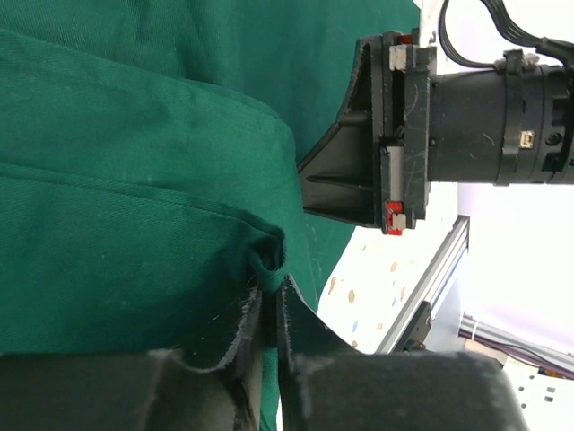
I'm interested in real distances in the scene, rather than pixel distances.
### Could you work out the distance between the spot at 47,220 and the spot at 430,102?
16.5 cm

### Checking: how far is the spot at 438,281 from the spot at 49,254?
59.3 cm

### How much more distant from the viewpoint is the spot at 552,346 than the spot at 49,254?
57.9 cm

